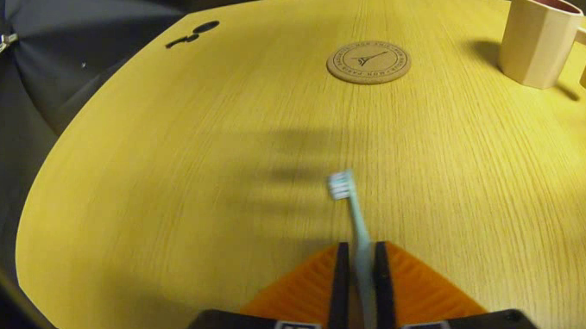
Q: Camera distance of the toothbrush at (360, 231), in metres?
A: 0.154 m
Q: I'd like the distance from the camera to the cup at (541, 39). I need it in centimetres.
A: 14.3 cm
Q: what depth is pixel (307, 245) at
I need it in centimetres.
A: 15.9 cm
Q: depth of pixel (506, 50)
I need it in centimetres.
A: 19.0 cm
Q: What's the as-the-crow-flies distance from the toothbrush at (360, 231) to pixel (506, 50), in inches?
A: 9.6 in
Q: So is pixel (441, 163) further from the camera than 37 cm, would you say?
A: no
